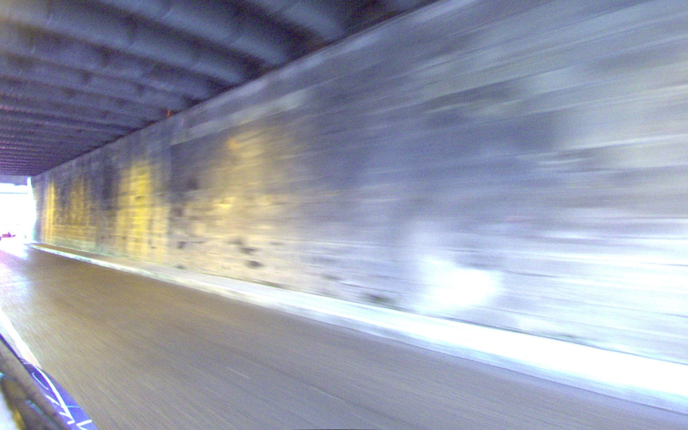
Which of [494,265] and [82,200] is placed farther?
[82,200]

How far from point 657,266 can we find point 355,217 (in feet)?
11.6

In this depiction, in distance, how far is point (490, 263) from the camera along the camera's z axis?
4.16m

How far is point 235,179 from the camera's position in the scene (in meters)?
7.86

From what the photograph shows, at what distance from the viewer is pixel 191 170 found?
30.1 ft

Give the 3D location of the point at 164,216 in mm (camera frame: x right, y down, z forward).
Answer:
(-4984, 72, 10219)

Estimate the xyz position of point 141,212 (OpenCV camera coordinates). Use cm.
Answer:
(-636, -5, 1150)

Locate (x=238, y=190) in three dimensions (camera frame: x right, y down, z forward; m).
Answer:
(-2.17, -0.49, 7.76)

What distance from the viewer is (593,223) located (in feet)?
11.6

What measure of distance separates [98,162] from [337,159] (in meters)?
13.4

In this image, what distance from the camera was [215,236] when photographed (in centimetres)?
833

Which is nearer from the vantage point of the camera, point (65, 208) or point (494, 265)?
point (494, 265)

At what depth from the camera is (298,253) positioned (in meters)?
6.41

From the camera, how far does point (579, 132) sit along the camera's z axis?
143 inches

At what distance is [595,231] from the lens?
351 centimetres

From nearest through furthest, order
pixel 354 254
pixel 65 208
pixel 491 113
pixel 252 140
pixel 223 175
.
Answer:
1. pixel 491 113
2. pixel 354 254
3. pixel 252 140
4. pixel 223 175
5. pixel 65 208

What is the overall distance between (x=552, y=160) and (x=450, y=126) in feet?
4.05

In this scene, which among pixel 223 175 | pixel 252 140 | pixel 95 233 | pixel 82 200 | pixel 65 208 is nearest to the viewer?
pixel 252 140

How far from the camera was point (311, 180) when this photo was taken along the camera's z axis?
6209 millimetres

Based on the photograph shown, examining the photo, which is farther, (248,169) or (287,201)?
(248,169)

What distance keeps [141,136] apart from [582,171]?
40.1 feet

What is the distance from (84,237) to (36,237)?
1196cm

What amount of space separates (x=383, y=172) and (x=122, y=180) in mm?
11302
